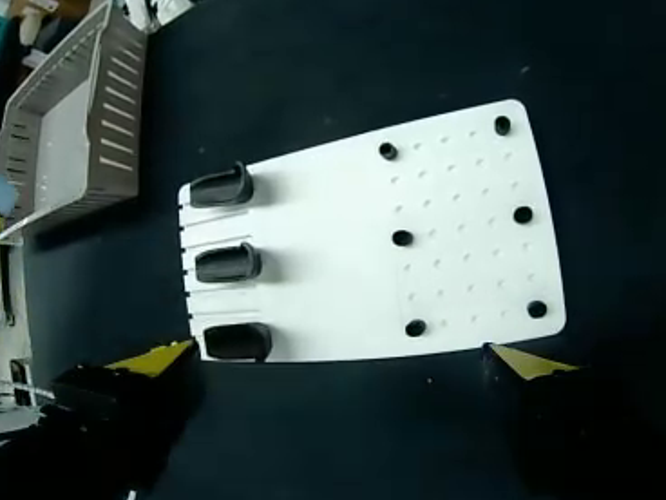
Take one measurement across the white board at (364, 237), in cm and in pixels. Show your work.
True span: about 16.0 cm
Endpoints: (348, 138), (385, 357)
Apparent span = sqrt((385 - 348)^2 + (357 - 138)^2) = 222 px
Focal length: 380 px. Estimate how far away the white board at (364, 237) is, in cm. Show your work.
Distance from the camera = focal length * true span / apparent span = 380 * 16.0 / 222 = 27.4 cm
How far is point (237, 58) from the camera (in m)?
0.343
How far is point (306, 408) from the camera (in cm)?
27.3
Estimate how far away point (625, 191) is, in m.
0.207
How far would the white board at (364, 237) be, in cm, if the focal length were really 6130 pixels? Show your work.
Distance from the camera = focal length * true span / apparent span = 6130 * 16.0 / 222 = 441.8 cm
